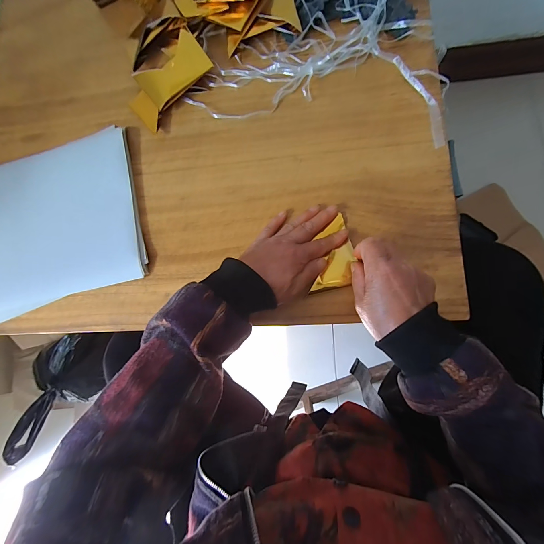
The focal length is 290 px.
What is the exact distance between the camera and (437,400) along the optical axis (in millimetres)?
245

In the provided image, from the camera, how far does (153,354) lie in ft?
0.845

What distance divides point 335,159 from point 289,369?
1.967 feet

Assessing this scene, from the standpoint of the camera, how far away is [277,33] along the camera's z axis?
0.407m

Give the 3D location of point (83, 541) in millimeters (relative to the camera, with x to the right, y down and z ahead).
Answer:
(-112, 160, 176)

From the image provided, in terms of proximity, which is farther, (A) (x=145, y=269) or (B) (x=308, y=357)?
(B) (x=308, y=357)

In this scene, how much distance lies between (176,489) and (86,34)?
2.020 ft

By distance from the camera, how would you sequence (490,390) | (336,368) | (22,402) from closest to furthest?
(490,390) → (336,368) → (22,402)

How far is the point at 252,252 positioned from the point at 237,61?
0.289 meters

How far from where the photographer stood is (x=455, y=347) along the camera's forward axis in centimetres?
25.2

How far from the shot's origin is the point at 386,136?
1.207ft

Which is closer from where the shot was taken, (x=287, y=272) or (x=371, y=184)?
(x=287, y=272)

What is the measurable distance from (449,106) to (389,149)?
2.595 feet

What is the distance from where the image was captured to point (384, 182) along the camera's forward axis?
0.358 meters

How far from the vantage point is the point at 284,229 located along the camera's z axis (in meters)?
0.352

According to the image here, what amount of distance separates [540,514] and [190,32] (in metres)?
0.624

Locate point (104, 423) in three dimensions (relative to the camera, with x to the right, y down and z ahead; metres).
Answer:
(-0.130, 0.117, 0.229)

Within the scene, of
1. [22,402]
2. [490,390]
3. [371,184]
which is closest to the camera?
[490,390]

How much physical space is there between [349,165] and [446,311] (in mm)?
210

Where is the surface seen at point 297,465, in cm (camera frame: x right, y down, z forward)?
(2.7, 20.0, 30.3)

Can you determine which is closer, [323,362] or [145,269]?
[145,269]

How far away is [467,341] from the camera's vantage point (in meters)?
0.260

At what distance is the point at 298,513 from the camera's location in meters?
0.217
